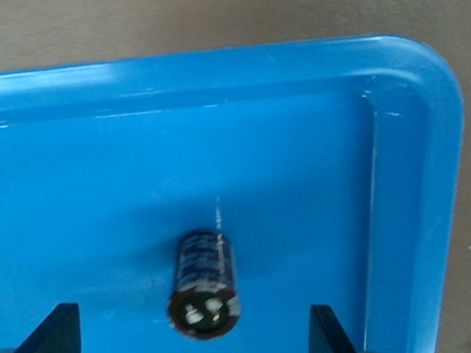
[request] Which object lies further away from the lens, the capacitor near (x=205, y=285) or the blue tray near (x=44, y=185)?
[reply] The blue tray
